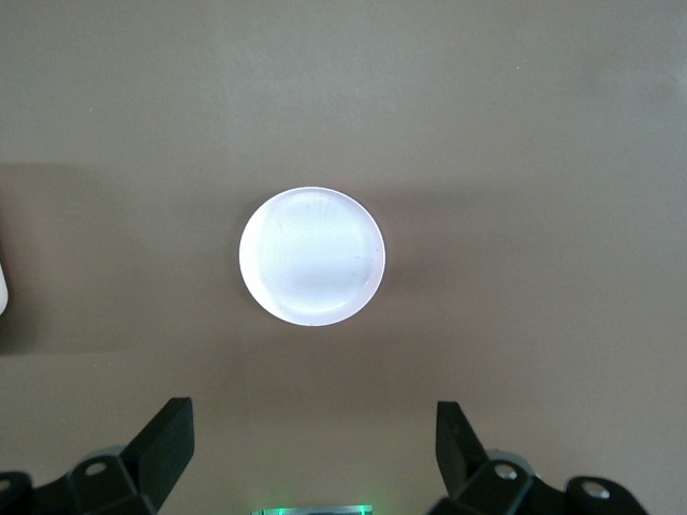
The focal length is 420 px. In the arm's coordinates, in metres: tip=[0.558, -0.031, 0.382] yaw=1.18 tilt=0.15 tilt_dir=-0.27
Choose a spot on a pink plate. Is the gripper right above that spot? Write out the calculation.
Pink plate: pixel (312, 254)
Where the gripper would land: (329, 227)
Error right in the picture ≈ -0.022 m
Error up in the picture ≈ -0.036 m
Picture right, in the arm's axes = (cos(yaw), sin(yaw)) = (cos(1.18), sin(1.18)) = (0.381, 0.925)
Picture up, in the arm's axes = (-sin(yaw), cos(yaw)) = (-0.925, 0.381)
Move = error right × picture right + error up × picture up = -0.022 × (0.381, 0.925) + (-0.036) × (-0.925, 0.381) = (0.025, -0.034) m
New position = tip + move = (0.558, -0.031) + (0.025, -0.034) = (0.583, -0.065) m
Length of the move = √(0.025² + (-0.034)²) = 0.042 m
Lined up (within 0.02 m)? 0.042 ≥ 0.02, so no
